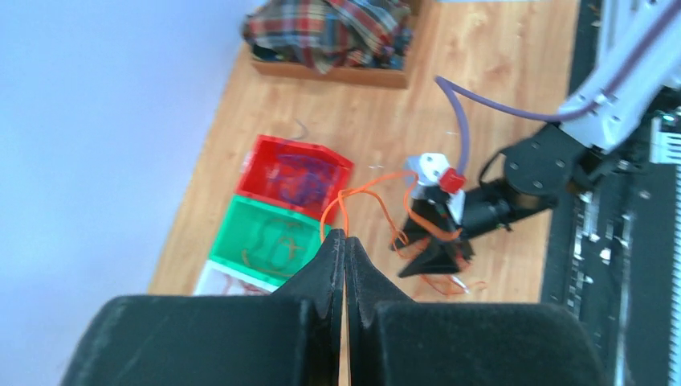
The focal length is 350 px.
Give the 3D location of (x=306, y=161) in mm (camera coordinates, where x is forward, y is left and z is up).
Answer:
(658, 76, 67)

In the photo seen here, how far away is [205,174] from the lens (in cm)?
75.6

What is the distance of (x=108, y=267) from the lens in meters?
0.63

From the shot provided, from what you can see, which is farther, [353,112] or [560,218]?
[353,112]

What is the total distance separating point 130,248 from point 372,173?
485 mm

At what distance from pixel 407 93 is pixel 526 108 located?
8.32 inches

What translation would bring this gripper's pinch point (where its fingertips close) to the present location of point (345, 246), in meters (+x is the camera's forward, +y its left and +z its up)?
(-0.025, 0.000, 0.001)

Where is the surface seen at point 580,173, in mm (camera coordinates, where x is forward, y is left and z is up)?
(359, -244, 24)

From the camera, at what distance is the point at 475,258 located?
544mm

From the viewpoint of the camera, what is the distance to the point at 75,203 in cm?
55.7

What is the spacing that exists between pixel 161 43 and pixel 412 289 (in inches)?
25.15

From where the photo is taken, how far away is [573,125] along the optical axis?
34.0 centimetres

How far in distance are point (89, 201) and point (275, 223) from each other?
313 mm

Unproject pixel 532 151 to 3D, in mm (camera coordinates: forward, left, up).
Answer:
(328, -177, 43)

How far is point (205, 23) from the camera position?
0.73 m

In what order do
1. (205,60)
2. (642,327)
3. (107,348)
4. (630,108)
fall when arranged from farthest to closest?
(205,60) > (642,327) > (630,108) > (107,348)

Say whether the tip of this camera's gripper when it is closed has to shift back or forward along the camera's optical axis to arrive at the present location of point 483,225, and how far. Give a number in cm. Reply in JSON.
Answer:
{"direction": "forward", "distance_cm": 24.0}

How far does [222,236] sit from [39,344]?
1.054ft

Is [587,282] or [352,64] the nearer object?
[587,282]

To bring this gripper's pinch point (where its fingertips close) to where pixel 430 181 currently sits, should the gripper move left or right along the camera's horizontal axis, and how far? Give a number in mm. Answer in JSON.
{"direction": "right", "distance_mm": 81}

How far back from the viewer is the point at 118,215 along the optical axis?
2.057ft

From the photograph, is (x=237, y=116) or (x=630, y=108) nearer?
(x=630, y=108)

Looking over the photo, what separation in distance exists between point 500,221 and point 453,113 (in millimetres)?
300

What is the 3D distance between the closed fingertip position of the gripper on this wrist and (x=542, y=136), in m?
0.28

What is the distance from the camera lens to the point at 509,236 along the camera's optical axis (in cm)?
53.9

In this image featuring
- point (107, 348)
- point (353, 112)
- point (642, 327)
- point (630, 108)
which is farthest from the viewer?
point (353, 112)

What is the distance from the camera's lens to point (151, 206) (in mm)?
687
